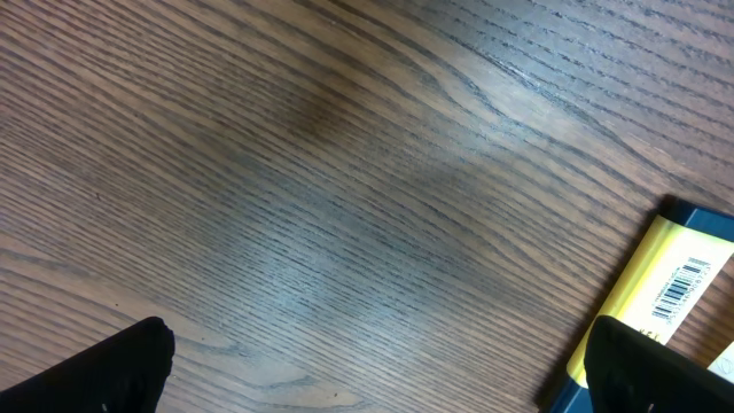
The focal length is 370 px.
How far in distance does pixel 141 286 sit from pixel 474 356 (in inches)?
6.30

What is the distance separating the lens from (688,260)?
131 mm

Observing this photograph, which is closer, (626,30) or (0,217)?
(626,30)

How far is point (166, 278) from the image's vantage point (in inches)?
6.81

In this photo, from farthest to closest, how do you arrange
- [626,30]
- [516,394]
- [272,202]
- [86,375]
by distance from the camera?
[516,394] > [272,202] > [626,30] > [86,375]

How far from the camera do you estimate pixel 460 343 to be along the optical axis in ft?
0.557

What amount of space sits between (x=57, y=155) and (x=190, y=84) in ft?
0.232

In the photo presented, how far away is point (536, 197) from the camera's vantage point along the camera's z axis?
0.143 meters

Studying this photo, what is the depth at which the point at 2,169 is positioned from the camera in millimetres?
161

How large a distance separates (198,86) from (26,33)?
0.068 metres

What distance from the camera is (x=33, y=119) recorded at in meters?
0.152

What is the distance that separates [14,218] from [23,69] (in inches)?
2.75

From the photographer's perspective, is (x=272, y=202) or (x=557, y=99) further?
(x=272, y=202)

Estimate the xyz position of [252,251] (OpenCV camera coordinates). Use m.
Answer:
(-0.051, 0.019, 0.163)

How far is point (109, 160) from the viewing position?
0.155 meters

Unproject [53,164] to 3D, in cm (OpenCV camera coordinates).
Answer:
(-13.6, -1.8, 15.8)

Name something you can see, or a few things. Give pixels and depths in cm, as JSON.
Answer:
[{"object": "barcode", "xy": [672, 286], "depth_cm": 13.4}]

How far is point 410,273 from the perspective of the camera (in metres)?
0.160
